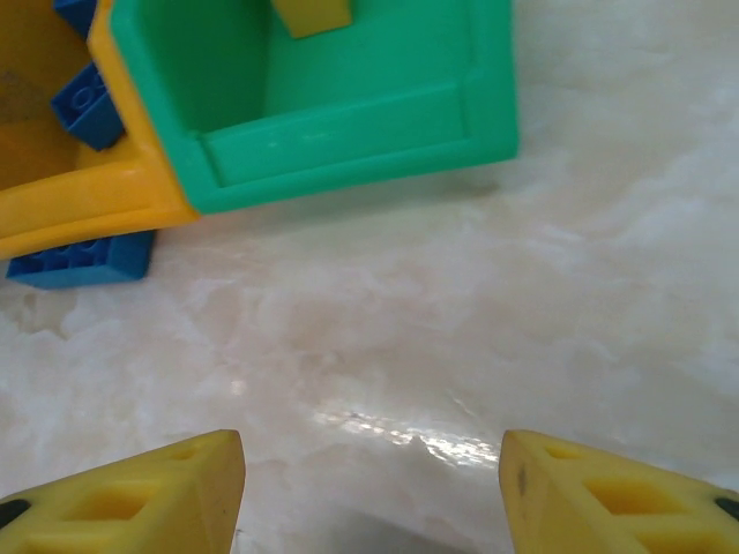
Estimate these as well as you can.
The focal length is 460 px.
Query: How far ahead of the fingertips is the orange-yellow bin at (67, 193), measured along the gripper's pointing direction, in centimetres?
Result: About 11.4 cm
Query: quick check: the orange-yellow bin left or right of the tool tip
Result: Left
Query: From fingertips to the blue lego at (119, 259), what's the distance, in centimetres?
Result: About 15.9 cm
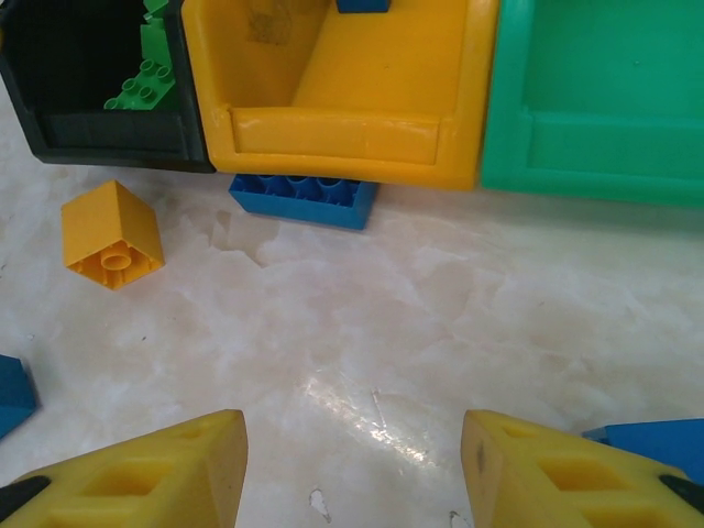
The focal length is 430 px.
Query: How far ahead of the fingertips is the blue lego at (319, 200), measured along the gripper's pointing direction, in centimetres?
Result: About 12.6 cm
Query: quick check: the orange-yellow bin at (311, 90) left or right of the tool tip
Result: Left
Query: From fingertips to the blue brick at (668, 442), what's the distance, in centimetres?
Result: About 8.9 cm
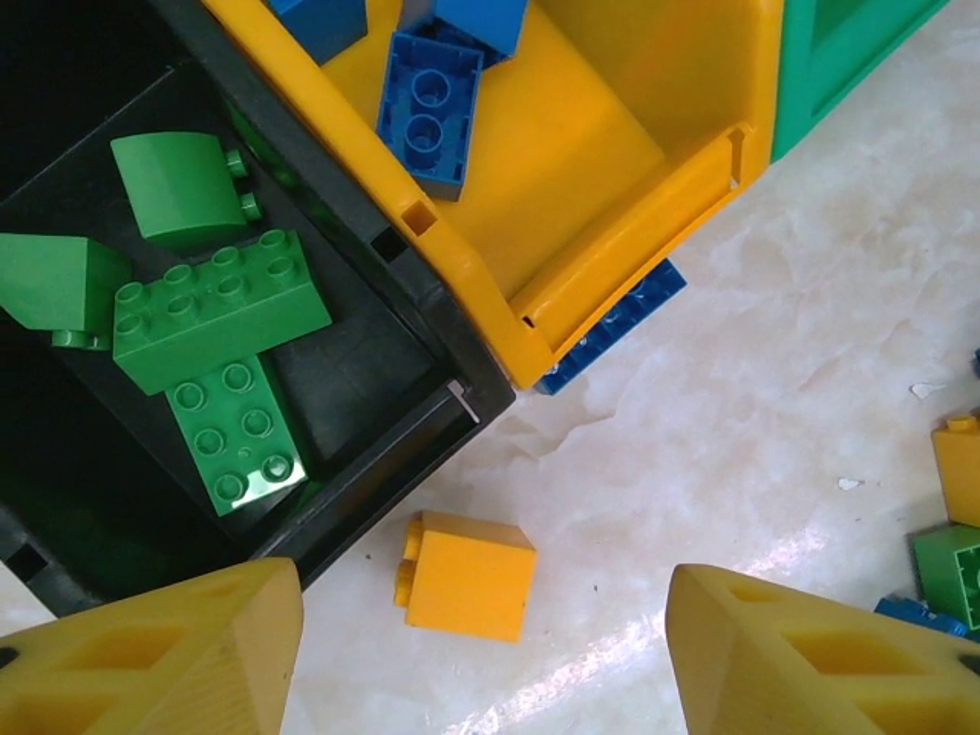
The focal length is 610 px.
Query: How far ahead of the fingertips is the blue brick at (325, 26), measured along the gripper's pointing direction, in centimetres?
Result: About 16.2 cm
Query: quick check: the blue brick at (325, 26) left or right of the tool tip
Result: Left
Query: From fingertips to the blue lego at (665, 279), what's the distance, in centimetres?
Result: About 15.5 cm
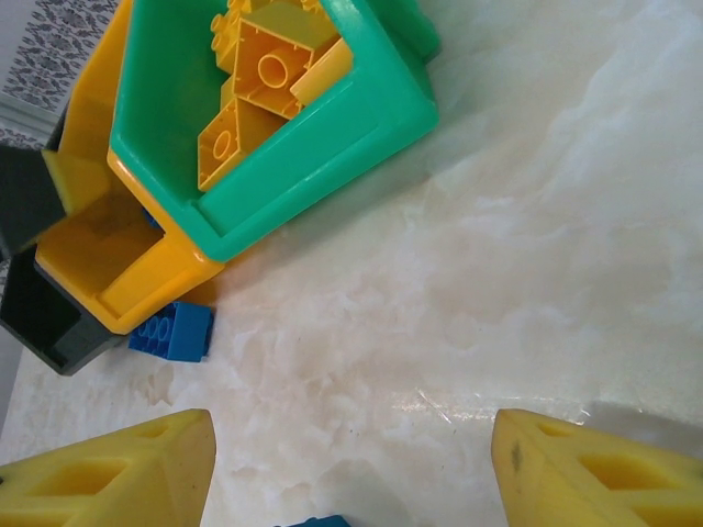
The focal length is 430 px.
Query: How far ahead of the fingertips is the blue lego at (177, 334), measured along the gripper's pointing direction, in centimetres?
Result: About 13.0 cm
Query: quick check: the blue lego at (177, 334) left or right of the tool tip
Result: Left
